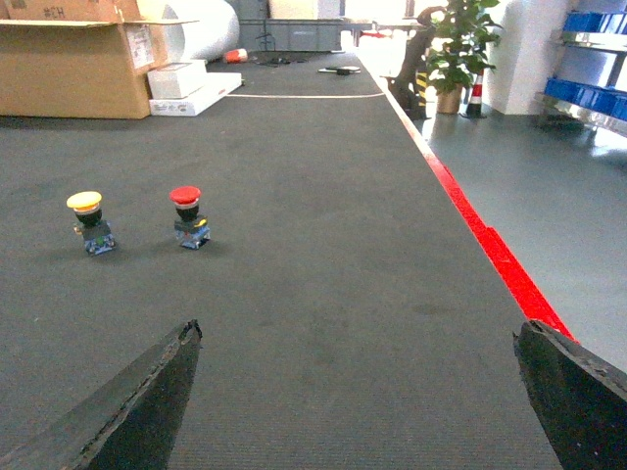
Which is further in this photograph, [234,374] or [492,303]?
[492,303]

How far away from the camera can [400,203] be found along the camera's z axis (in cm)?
68.6

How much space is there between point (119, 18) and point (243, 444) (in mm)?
1201

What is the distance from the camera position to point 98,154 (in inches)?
34.79

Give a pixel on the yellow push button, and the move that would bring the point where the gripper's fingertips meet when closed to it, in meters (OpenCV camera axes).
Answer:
(88, 220), offset (-0.303, -0.052, 0.394)

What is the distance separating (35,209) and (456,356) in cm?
67.3

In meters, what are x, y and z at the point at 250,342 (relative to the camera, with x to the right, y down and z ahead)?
(-0.070, 0.098, 0.390)

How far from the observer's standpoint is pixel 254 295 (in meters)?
0.45

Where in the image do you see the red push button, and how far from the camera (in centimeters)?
[189,216], 51.5 centimeters

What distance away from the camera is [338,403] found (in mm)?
333

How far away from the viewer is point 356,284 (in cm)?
47.5

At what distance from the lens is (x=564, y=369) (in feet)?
0.27

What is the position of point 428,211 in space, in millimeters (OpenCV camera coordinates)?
(180, -55, 660)

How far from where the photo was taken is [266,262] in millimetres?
512

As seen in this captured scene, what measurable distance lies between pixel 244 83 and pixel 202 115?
21.57 inches

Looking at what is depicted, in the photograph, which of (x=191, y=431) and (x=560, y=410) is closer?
(x=560, y=410)

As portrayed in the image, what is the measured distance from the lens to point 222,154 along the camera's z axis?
89.6 cm

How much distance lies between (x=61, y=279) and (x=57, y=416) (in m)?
0.21

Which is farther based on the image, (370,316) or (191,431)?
(370,316)
